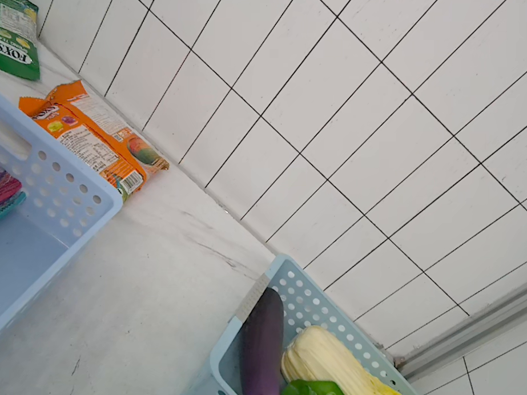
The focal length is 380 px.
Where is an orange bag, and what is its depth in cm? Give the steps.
Location: (73, 114)
Edges: (48, 94), (145, 179)
Span in pixels = sqrt((145 - 48)^2 + (179 - 94)^2) = 129 px
Physical span ≈ 15.3 cm
Depth = focal length * physical span / span in pixels = 380 * 15.3 / 129 = 45.1 cm
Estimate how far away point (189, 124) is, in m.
0.611
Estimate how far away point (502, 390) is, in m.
0.524
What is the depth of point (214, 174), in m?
0.635
